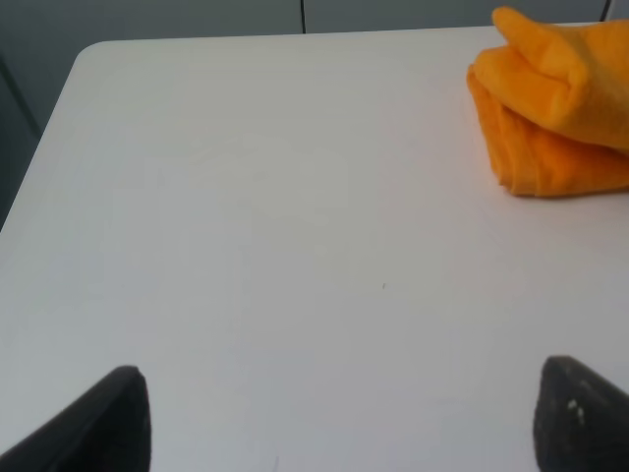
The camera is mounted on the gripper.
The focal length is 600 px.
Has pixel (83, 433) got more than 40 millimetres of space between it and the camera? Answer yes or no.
Yes
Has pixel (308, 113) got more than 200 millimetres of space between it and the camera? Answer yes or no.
Yes
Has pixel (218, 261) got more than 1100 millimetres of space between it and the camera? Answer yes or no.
No
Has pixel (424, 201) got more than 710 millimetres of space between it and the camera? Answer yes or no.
No
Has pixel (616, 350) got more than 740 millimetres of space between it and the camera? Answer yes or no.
No
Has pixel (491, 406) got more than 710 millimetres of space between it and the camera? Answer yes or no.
No
